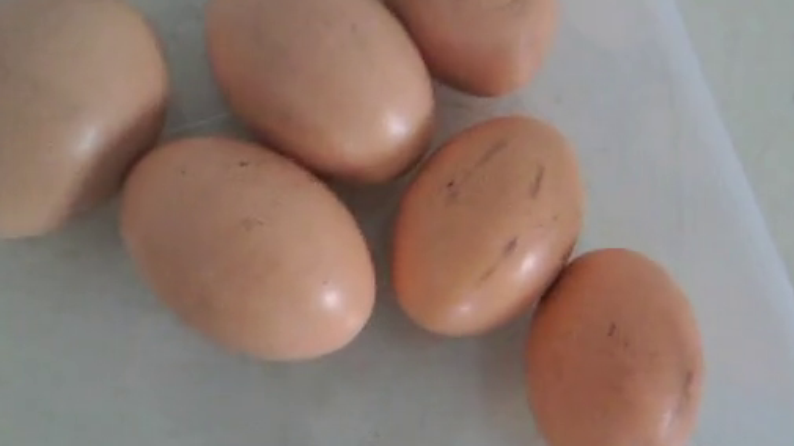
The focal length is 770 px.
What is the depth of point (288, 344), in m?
0.163
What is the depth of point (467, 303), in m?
0.170
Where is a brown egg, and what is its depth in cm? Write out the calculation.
Pixel: (244, 242)
Endpoints: (132, 171), (362, 324)
Size in the image = √((362 - 132)² + (324 - 171)²) = 276 px
Actual size ≈ 5.5 cm
Depth = focal length · actual size / size in the image = 770 · 5.5 / 276 = 15.3 cm
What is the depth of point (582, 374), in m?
0.172
